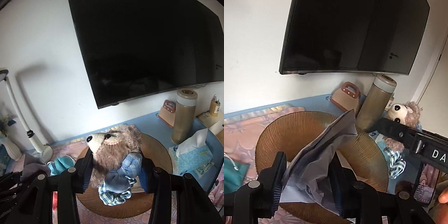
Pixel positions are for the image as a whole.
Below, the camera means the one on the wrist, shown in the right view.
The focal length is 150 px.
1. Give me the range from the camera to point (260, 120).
382 millimeters
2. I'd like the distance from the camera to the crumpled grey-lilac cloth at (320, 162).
91 millimeters
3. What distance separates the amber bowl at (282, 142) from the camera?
309 millimeters
